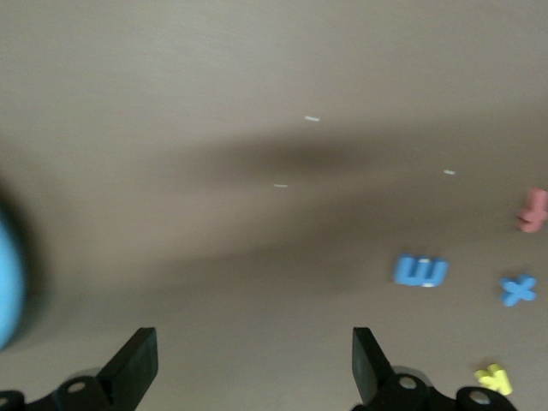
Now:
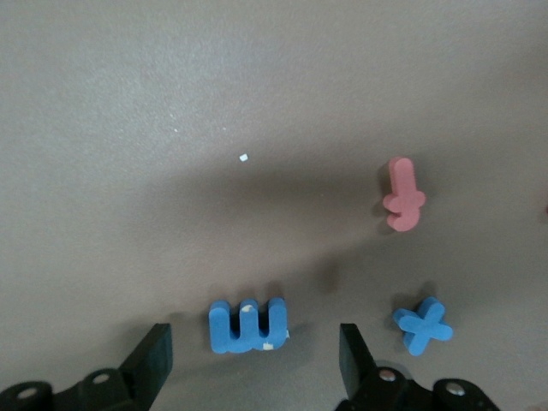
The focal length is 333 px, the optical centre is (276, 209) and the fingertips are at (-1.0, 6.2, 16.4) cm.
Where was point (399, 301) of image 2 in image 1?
[506, 272]
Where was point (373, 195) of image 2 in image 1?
[512, 206]
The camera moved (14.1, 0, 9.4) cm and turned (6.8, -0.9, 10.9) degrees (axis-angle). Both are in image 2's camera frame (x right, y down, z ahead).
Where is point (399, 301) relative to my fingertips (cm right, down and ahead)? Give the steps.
In image 1: (506, 272)
Lens distortion: small
With the camera's turn undone = (506, 272) rotated by (-6.8, 0.9, -10.9) degrees = (531, 267)
Shift in x = 531 - 399 = 132 px
Pixels from centre = 531 - 276 = 255 px
Depth = (focal length * move right - pixels from centre * move ahead) / shift = (333 * 14.1 - 255 * 9.4) / 132 = (4695.3 - 2397) / 132 = 2298.3 / 132 = 17.4 cm
Right of the camera = (x - centre x) * depth / focal length = (399 - 276) * 17.4 / 333 = 6.4 cm
Down from the camera = (y - centre y) * depth / focal length = (301 - 209) * 17.4 / 333 = 4.8 cm
Offset = (right, down, depth) - fingertips = (6.4, 4.8, 17.4) - (-1.0, 6.2, 16.4) = (7.4, -1.4, 1.0) cm
Is that point where the fingertips would close? no
